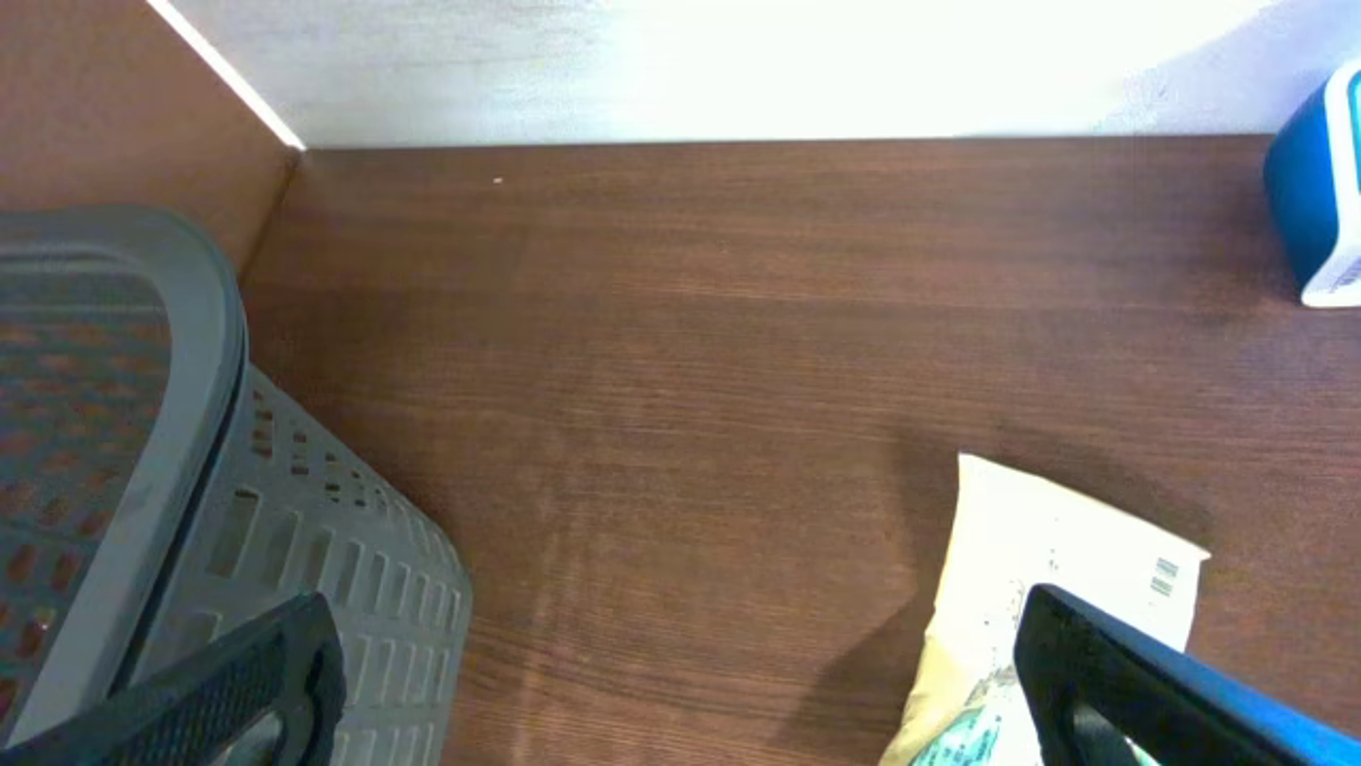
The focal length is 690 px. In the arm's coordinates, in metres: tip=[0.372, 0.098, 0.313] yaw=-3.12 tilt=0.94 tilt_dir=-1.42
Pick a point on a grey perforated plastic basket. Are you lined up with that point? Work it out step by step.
Grey perforated plastic basket: pixel (196, 509)
Spot straight below the gripper: (779, 709)
Error right in the picture ≈ -0.135 m
Error up in the picture ≈ 0.037 m
Picture right, in the arm's axes = (cos(yaw), sin(yaw)) = (cos(-3.12), sin(-3.12)) = (-1.000, -0.022)
Picture up, in the arm's axes = (-sin(yaw), cos(yaw)) = (0.022, -1.000)
Move = error right * picture right + error up * picture up = -0.135 * (-1.000, -0.022) + 0.037 * (0.022, -1.000) = (0.136, -0.034) m
Target = tip + move = (0.372, 0.098) + (0.136, -0.034) = (0.508, 0.064) m
Distance to move = sqrt(0.136^2 + (-0.034)^2) = 0.140 m
Lined up (within 0.02 m)? 0.140 >= 0.02, so no
